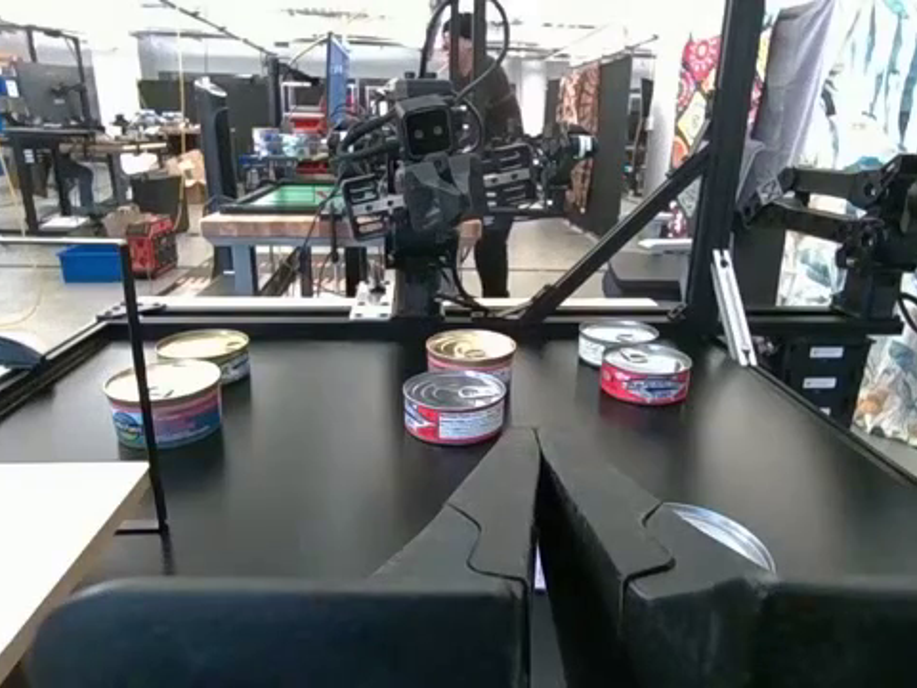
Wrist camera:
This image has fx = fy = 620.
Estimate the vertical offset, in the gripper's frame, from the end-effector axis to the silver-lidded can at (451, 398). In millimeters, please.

166 millimeters down

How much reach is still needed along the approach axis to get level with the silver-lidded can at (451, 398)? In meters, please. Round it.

0.39 meters

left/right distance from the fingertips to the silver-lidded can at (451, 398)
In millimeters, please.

40 millimeters to the left

